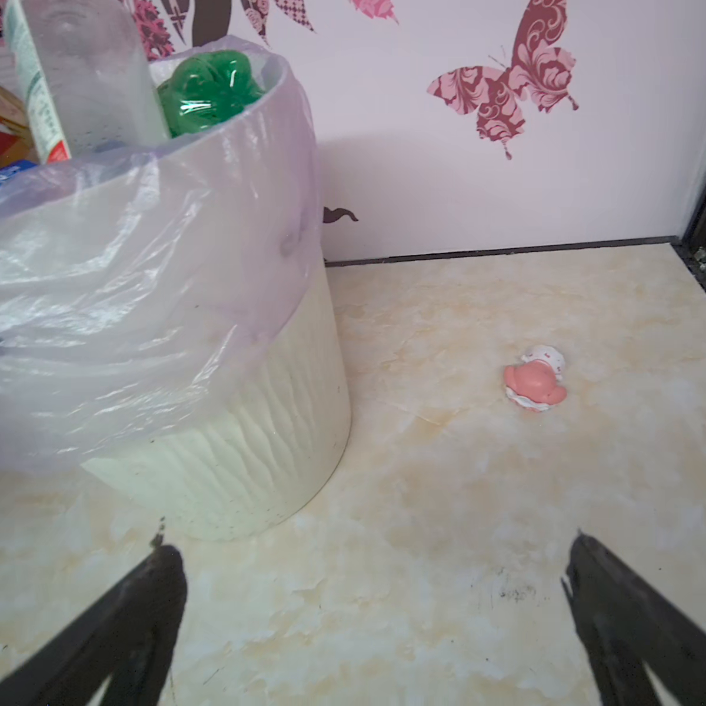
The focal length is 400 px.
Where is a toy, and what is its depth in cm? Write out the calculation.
Pixel: (535, 378)
Edge pixels: (534, 346), (535, 411)
Size in pixels = sqrt((535 - 534)**2 + (411 - 346)**2) = 65 px
Physical size ~ 6.7 cm
Depth = focal length * physical size / size in pixels = 400 * 6.7 / 65 = 41.2 cm
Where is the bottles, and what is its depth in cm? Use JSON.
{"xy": [83, 73], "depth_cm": 21.3}
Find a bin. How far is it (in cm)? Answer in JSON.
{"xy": [254, 458], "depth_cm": 28.4}
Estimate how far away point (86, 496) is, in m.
0.413
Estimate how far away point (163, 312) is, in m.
0.173
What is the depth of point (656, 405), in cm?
38.6
